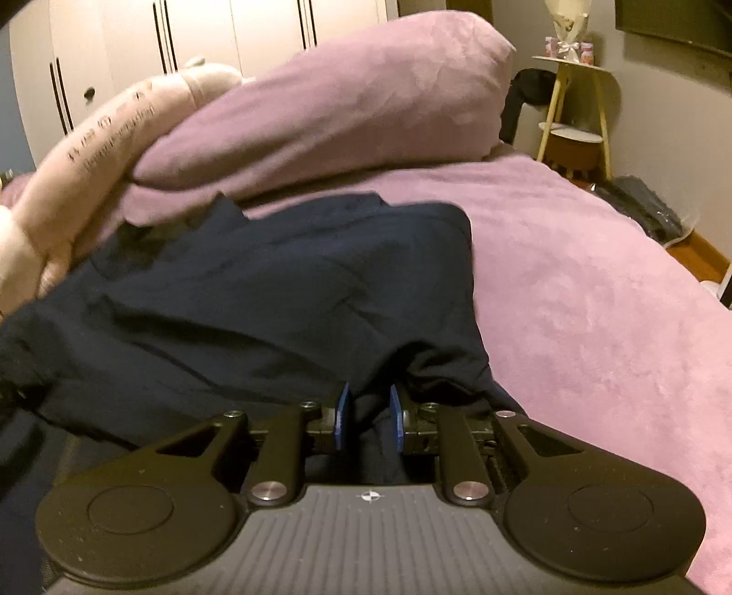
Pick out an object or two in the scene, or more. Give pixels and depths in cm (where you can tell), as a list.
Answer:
- small side table [577,105]: 146.8 cm
- jacket [284,293]
- purple bedspread [595,321]: 19.7 cm

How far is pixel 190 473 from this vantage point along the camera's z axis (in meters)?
0.057

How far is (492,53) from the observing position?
0.362m

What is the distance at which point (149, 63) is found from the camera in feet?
4.000

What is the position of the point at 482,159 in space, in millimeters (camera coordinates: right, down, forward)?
(161, -220, 441)

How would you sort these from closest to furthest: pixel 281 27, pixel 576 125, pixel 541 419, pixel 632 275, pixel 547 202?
pixel 541 419 → pixel 632 275 → pixel 547 202 → pixel 281 27 → pixel 576 125

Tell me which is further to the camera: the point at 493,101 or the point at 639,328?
the point at 493,101

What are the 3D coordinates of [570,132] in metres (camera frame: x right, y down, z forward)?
(1.081, -0.977, 1.434)

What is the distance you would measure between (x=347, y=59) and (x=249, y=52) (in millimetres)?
1607

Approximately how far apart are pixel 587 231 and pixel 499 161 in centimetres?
21.0

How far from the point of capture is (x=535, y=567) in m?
0.036

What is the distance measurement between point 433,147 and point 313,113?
0.526ft

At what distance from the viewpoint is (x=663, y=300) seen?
0.198 meters

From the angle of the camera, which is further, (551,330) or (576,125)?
(576,125)

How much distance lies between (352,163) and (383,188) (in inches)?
2.44

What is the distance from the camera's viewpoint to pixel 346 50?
363 millimetres

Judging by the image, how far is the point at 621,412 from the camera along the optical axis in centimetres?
14.5

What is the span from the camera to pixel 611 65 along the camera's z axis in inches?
43.01
